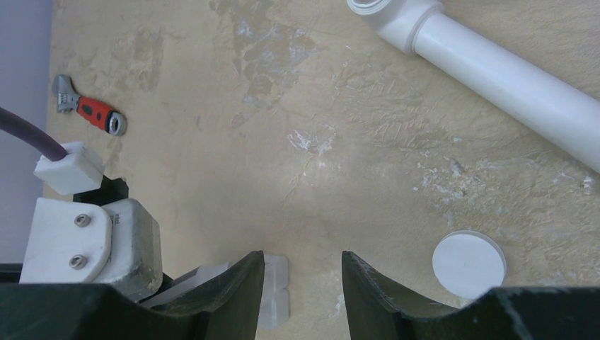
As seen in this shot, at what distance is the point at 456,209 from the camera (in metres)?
0.20

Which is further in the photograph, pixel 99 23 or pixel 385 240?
pixel 99 23

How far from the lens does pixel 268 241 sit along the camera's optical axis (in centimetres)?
28.3

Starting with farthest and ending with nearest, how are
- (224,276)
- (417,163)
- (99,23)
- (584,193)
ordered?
(99,23), (417,163), (584,193), (224,276)

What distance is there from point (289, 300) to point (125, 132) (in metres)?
0.33

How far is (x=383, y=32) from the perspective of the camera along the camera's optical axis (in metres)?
0.20

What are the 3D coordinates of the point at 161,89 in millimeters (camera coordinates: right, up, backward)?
(-179, 105, -380)

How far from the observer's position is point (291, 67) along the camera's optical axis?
0.27 m

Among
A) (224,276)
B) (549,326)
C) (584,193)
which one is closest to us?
(549,326)

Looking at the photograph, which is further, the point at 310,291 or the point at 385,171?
the point at 310,291

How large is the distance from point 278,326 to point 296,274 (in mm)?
46

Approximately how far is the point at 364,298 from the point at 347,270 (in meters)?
0.04

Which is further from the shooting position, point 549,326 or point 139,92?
point 139,92

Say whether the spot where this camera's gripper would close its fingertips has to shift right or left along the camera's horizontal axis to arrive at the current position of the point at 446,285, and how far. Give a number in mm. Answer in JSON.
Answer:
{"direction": "right", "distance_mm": 89}

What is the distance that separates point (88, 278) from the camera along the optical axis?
0.12m

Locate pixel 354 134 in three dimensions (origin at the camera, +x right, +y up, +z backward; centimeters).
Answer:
(3.8, 3.0, -23.5)

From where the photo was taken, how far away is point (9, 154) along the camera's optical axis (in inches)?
22.77

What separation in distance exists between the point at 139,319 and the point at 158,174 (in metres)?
0.38

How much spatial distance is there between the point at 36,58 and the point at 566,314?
0.82m

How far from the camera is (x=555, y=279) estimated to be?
0.550ft

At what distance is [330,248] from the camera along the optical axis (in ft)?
0.81

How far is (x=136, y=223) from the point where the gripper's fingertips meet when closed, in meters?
0.07

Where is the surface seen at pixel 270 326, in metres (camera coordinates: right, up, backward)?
(-0.030, -0.130, -0.260)

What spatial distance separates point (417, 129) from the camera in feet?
0.69

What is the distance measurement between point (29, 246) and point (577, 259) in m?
0.26

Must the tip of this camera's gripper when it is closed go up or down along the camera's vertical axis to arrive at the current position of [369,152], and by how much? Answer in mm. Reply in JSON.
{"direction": "up", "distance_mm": 52}

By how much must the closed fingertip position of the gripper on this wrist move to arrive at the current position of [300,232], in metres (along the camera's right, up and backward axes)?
(-0.002, -0.014, -0.117)
